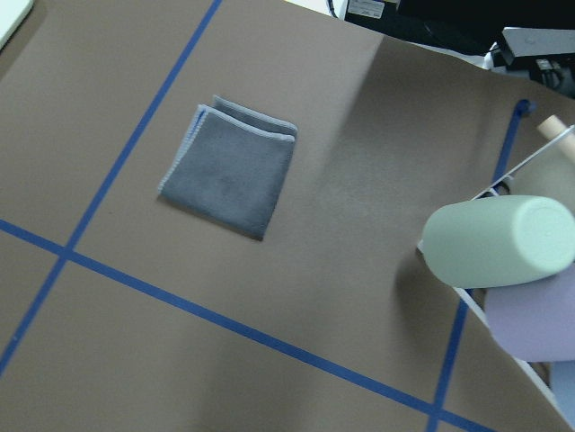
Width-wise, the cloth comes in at 12.8 cm.
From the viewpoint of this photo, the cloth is 45.7 cm away.
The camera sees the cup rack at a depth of 34.8 cm.
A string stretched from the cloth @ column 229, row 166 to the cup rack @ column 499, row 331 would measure 30.6 cm.
